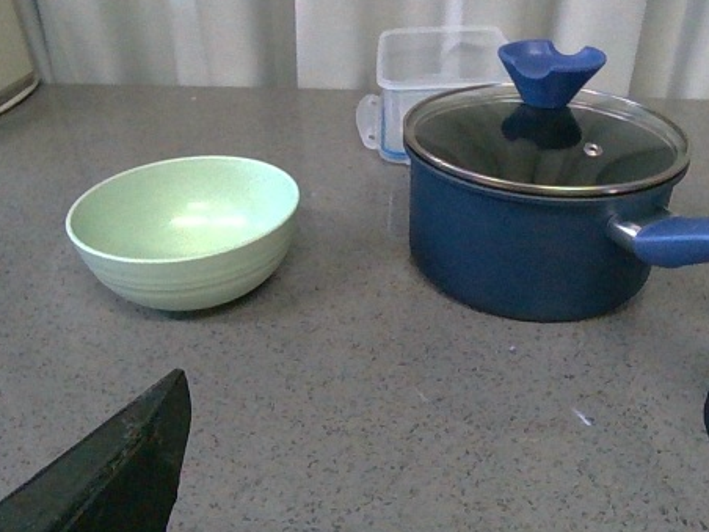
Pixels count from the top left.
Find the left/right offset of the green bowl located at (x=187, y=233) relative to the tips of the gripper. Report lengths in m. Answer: 0.146 meters to the left or so.
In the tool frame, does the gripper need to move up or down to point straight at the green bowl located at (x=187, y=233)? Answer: Shift down.
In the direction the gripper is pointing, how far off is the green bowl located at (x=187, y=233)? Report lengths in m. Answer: About 0.303 meters.
